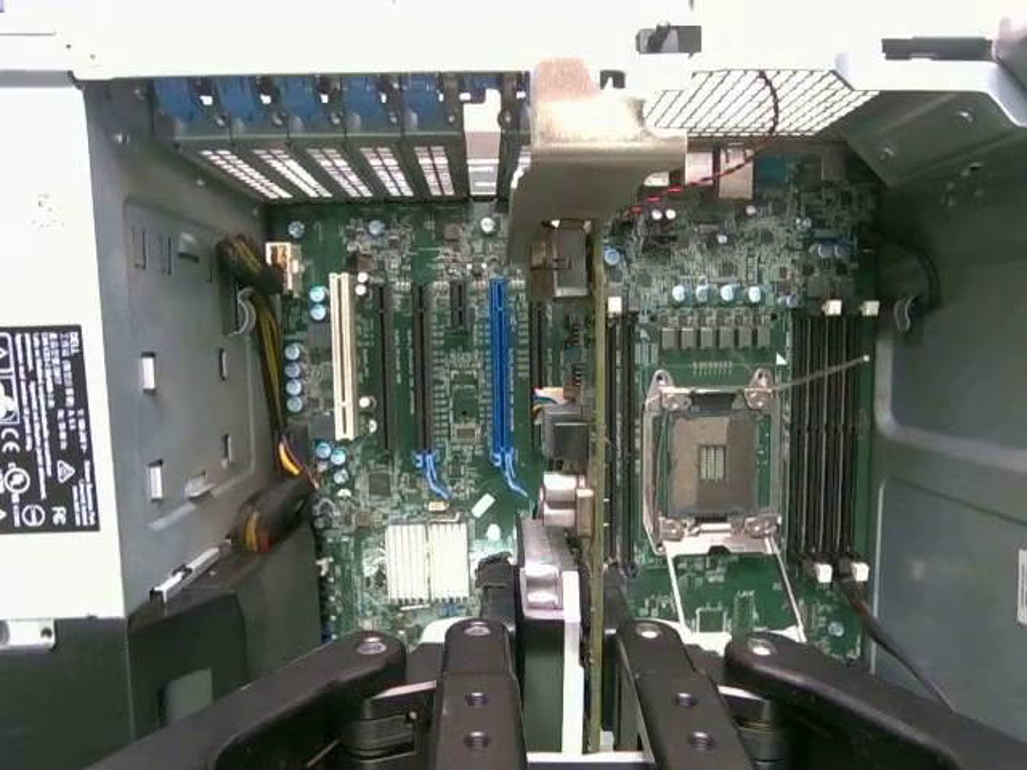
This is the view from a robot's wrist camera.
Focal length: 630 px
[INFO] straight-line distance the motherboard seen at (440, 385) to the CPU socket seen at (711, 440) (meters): 0.151
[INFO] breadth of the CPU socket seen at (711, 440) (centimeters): 7.8
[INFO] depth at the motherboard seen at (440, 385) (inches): 13.4
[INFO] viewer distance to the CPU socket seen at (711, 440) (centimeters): 34.5
